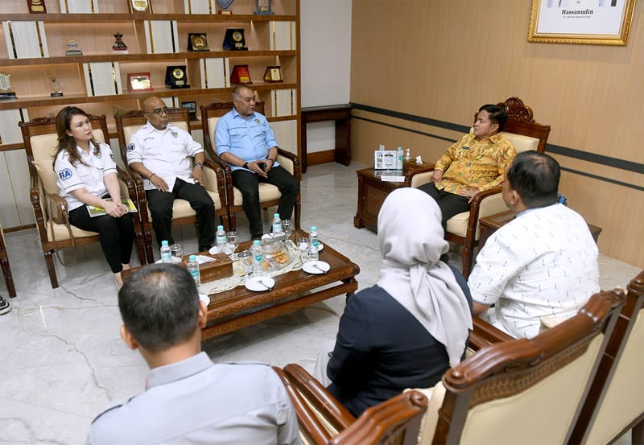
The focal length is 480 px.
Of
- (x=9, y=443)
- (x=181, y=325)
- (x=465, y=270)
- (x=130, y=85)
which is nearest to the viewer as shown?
(x=181, y=325)

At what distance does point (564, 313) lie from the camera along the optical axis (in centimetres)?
171

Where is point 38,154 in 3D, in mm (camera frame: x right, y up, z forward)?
(-1997, 476, 3367)

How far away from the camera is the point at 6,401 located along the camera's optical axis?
2195mm

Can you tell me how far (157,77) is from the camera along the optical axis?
4562 mm

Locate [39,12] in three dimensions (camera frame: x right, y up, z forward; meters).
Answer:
(-2.20, 1.64, 3.72)

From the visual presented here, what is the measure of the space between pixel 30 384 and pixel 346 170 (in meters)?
4.16

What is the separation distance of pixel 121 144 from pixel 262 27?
196 centimetres

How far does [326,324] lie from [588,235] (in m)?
1.52

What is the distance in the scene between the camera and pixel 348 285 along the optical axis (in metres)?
2.78

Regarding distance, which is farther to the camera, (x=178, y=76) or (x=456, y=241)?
(x=178, y=76)

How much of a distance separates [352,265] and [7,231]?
312 centimetres

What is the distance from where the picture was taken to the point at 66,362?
246 centimetres

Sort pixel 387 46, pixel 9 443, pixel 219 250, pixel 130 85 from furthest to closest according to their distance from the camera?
pixel 387 46 → pixel 130 85 → pixel 219 250 → pixel 9 443

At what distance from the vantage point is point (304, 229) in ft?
13.5

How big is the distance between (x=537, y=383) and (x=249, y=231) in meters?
3.21

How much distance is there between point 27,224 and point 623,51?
484 cm

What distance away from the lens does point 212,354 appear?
2.54m

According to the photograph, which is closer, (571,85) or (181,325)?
(181,325)

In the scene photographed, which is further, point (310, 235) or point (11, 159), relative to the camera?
point (11, 159)

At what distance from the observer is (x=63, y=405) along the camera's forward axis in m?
2.18

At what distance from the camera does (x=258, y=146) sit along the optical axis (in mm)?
4004

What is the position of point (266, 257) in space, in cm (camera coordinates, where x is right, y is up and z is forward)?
(-32, -20, 274)
